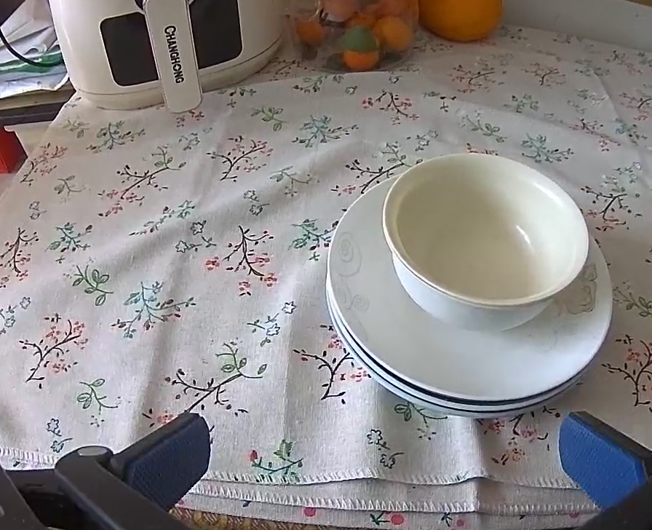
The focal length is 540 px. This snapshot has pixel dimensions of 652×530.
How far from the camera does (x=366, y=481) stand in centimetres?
26.7

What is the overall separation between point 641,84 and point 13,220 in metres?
0.683

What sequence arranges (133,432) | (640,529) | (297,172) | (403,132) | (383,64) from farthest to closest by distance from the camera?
(383,64), (403,132), (297,172), (133,432), (640,529)

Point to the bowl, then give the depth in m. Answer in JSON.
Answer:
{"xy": [485, 239], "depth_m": 0.317}

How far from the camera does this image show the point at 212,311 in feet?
1.138

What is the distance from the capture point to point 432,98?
48.2 centimetres

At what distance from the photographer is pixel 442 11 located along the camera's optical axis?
0.550 meters

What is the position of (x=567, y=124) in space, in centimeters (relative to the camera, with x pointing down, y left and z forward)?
(-14.1, -23.3, 48.2)

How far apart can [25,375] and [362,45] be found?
412 millimetres

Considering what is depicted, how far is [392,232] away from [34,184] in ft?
1.123

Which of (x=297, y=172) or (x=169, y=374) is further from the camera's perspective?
(x=297, y=172)

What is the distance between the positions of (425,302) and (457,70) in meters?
0.355

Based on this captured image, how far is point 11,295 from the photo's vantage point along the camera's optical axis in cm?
35.5

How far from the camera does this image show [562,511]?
10.00 inches

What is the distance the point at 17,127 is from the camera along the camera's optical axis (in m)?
0.862

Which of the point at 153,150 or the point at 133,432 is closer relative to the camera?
the point at 133,432

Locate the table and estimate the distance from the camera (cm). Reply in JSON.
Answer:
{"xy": [171, 234], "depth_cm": 38.2}

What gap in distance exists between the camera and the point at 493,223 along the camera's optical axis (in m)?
0.319

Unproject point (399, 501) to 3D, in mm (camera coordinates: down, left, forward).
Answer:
(122, -36, 261)
